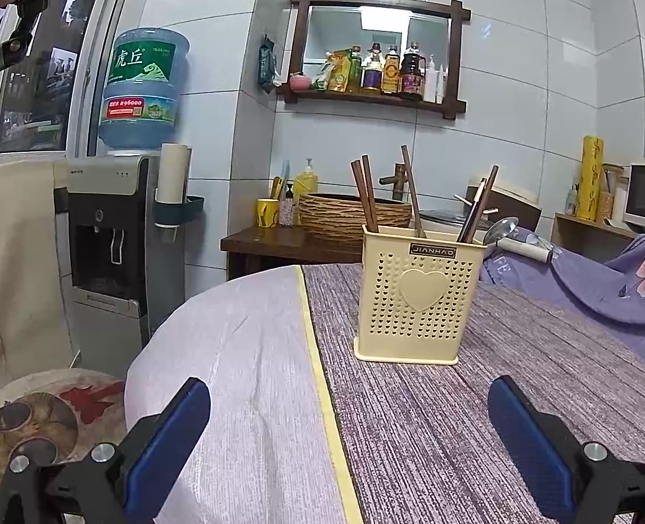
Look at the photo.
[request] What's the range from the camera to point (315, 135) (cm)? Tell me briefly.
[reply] Point (315, 135) is at a depth of 138.3 cm.
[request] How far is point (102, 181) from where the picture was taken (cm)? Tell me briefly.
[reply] The distance from the camera to point (102, 181) is 81.9 cm.
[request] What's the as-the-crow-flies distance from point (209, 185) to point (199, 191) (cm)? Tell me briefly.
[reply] A string stretched from point (209, 185) to point (199, 191) would measure 4.3 cm.
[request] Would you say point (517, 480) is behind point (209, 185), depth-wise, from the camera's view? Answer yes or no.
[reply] no
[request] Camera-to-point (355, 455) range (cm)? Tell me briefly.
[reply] The distance between the lens and point (355, 455) is 24.7 cm.
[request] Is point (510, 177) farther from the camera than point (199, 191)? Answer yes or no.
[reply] yes
